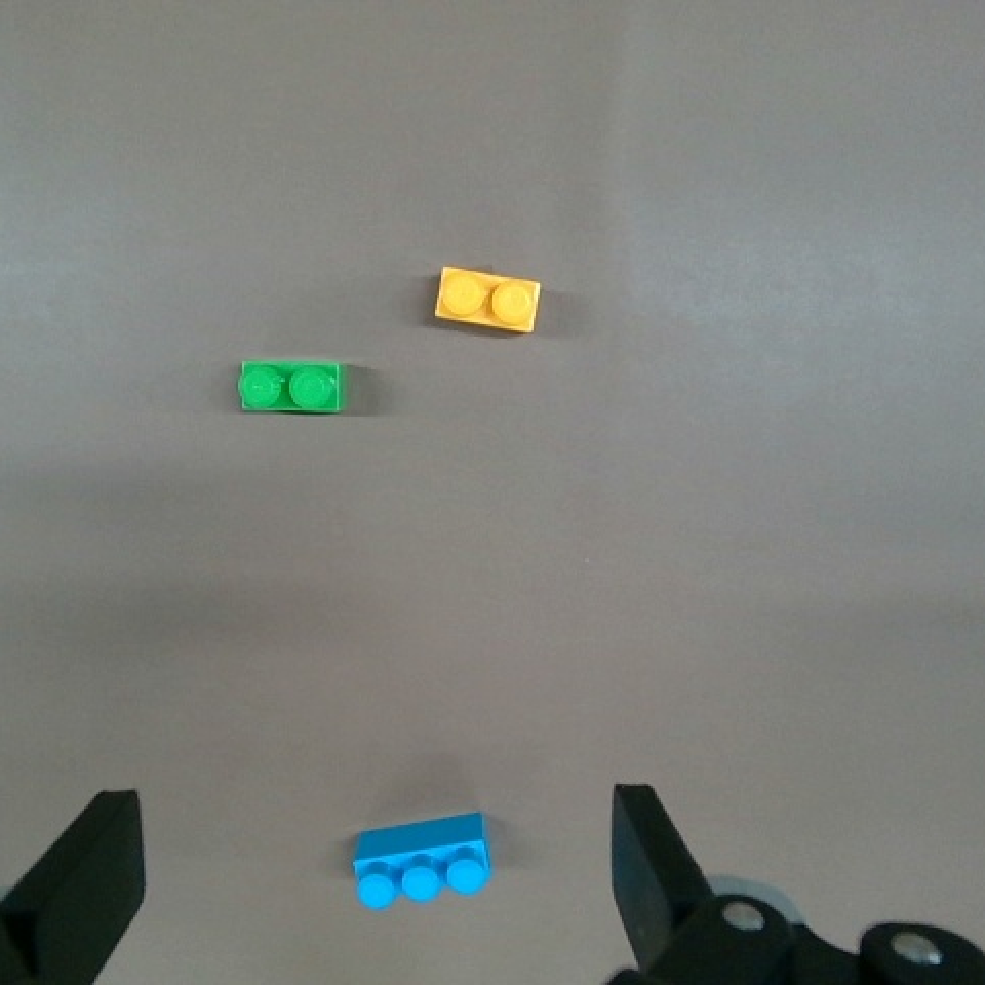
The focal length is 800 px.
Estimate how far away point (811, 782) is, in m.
0.579
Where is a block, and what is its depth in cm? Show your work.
Pixel: (413, 860)
Edges: (356, 873), (490, 851)
Size in the image = sqrt((490 - 356)^2 + (873 - 851)^2) = 136 px
Actual size ≈ 9.5 cm
Depth = focal length * actual size / size in the image = 800 * 9.5 / 136 = 55.9 cm
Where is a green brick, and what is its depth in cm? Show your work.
Pixel: (271, 388)
Edges: (239, 387), (343, 387)
Size in the image = 343 - 239 = 104 px
Actual size ≈ 6.5 cm
Depth = focal length * actual size / size in the image = 800 * 6.5 / 104 = 50.0 cm
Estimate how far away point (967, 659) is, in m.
0.562
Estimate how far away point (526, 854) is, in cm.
59.3
